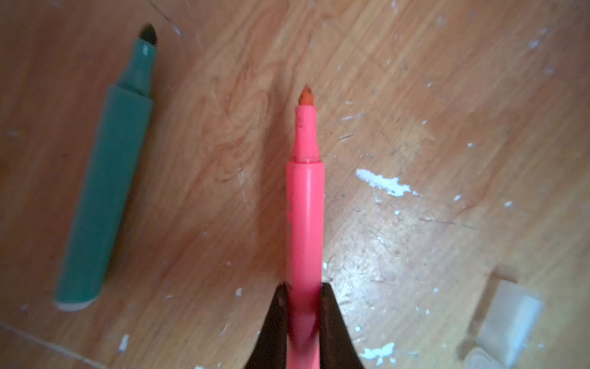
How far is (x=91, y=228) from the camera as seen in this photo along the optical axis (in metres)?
0.09

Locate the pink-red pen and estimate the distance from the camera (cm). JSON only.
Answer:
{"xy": [305, 208], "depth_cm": 7.7}

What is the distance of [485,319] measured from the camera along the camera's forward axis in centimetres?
11.4

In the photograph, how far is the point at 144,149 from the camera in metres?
0.10

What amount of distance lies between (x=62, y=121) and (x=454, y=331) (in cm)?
22.4

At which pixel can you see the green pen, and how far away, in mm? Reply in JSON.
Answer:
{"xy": [105, 197], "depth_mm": 90}

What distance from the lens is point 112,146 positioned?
87mm

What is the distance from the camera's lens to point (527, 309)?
0.341 feet

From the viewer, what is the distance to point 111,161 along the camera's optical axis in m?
0.09

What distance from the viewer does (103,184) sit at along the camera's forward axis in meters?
0.09

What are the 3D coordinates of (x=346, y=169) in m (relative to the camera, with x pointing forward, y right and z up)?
(0.102, 0.023, 0.004)

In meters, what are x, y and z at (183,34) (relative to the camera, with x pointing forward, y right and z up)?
(0.092, -0.052, 0.059)

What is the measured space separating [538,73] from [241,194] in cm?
15.3

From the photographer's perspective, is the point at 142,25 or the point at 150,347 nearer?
the point at 142,25

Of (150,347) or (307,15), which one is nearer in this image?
(307,15)

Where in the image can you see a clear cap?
(507, 322)

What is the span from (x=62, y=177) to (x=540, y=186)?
0.782 ft

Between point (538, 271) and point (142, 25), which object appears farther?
point (538, 271)

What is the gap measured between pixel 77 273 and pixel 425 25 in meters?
0.19

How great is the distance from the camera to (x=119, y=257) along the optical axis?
0.344 ft
